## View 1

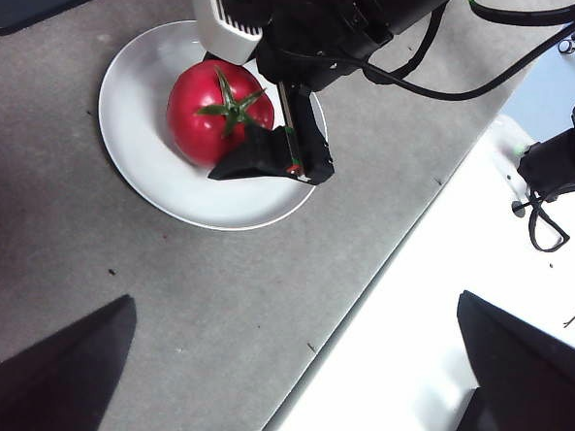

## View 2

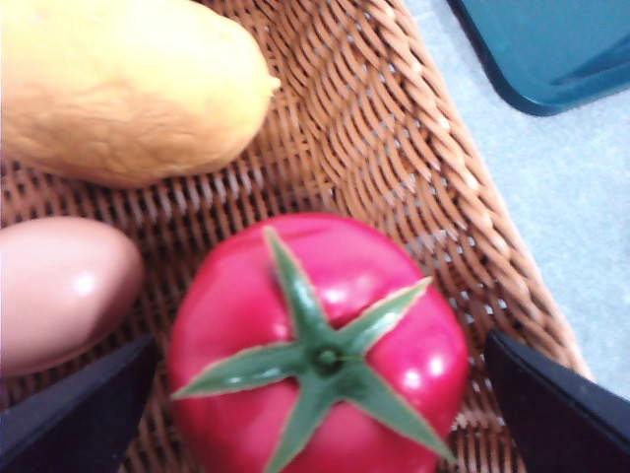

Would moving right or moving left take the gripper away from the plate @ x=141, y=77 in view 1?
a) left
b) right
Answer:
b) right
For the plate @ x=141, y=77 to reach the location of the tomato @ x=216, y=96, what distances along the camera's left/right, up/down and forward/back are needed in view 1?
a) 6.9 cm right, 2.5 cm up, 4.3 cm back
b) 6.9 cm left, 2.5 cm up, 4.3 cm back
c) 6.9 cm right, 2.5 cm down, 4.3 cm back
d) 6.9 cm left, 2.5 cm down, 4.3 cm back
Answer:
c) 6.9 cm right, 2.5 cm down, 4.3 cm back
